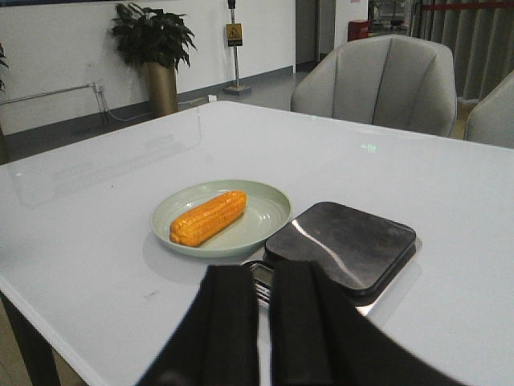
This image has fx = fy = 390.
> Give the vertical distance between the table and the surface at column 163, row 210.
Approximately 2.2 centimeters.
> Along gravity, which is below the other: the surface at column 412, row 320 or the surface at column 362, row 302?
The surface at column 412, row 320.
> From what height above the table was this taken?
Approximately 30.1 centimeters.
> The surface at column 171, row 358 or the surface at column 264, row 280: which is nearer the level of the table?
The surface at column 264, row 280.
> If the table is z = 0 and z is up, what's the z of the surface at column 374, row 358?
Approximately 24.4 centimeters.
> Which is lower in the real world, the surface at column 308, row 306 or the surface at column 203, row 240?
The surface at column 203, row 240.
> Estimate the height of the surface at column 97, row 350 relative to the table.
Approximately 0.0 centimeters.
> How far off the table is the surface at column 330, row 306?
Approximately 23.9 centimeters.
